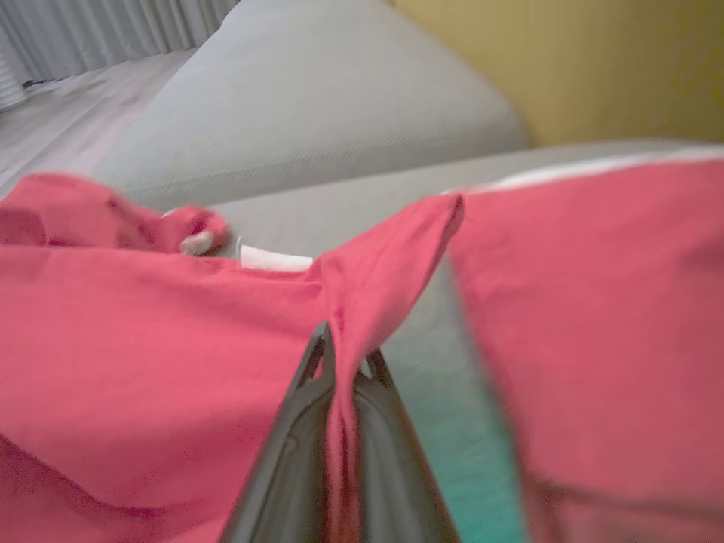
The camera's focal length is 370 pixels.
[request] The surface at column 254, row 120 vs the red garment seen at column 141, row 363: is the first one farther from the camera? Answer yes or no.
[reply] Yes
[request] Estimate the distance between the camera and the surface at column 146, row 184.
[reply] 0.421 m
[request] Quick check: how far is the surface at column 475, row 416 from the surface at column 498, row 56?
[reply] 0.564 m
